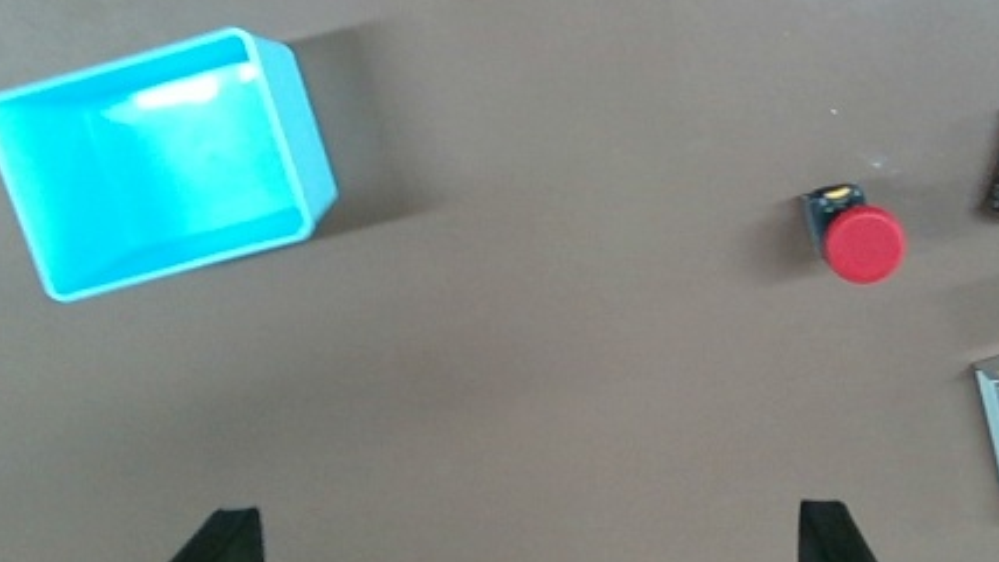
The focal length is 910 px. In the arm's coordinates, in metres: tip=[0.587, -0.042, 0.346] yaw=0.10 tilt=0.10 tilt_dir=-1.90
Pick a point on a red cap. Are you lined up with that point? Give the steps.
Red cap: at (862, 239)
Going straight down, the gripper lands at: (599, 184)
Offset right in the picture: about 0.130 m
Offset up in the picture: about -0.016 m
Picture right, in the arm's axes = (cos(yaw), sin(yaw)) = (cos(0.10), sin(0.10)) = (0.995, 0.100)
Picture up, in the arm's axes = (-sin(yaw), cos(yaw)) = (-0.100, 0.995)
Move = offset right * picture right + offset up * picture up = 0.130 * (0.995, 0.100) + (-0.016) * (-0.100, 0.995) = (0.131, -0.003) m
Target = tip + move = (0.587, -0.042) + (0.131, -0.003) = (0.718, -0.045) m
Length of the move = sqrt(0.131^2 + (-0.003)^2) = 0.131 m
Lined up (within 0.02 m)? 0.131 >= 0.02, so no
